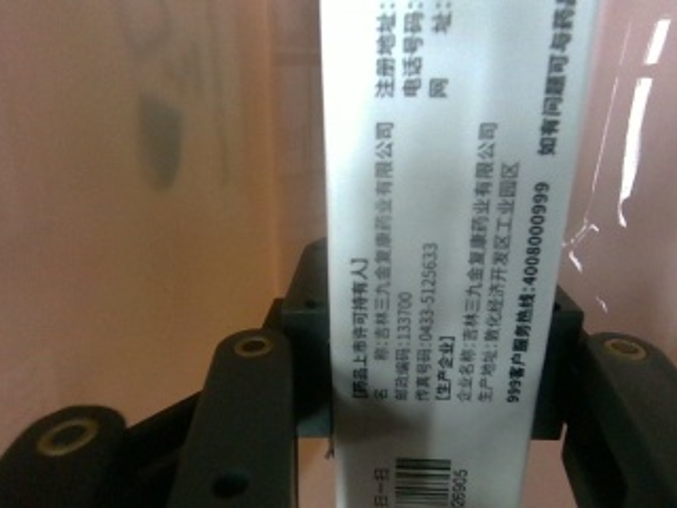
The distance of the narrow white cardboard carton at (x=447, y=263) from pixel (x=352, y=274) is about 1.4 centimeters.
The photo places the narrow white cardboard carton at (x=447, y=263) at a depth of 6.6 centimeters.
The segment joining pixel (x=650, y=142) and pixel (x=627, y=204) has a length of 2.0 centimeters.
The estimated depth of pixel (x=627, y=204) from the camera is 14.0 centimeters.
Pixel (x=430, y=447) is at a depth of 7.8 centimeters.
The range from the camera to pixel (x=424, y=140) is 6.0 centimeters.
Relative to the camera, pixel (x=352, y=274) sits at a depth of 6.8 centimeters.
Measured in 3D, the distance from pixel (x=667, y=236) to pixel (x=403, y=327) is 12.1 centimeters.
